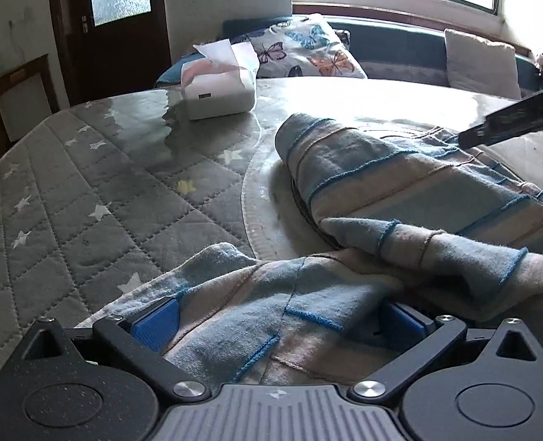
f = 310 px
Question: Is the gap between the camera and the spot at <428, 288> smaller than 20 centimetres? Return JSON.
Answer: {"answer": true}

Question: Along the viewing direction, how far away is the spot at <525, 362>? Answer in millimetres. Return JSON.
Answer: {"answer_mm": 52}

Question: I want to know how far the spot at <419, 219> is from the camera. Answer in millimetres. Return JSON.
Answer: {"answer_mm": 165}

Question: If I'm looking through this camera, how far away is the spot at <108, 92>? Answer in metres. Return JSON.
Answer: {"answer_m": 1.923}

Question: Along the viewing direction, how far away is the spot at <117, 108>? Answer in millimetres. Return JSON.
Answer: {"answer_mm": 467}

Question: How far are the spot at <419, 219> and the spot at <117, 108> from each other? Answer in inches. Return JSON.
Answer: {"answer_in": 19.9}

